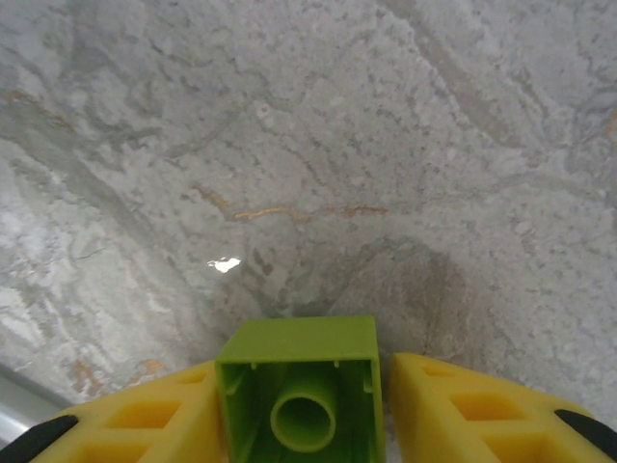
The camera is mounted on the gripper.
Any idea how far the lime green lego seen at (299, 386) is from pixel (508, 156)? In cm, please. 6.6
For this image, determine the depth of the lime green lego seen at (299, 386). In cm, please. 7.6
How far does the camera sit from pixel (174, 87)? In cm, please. 8.9
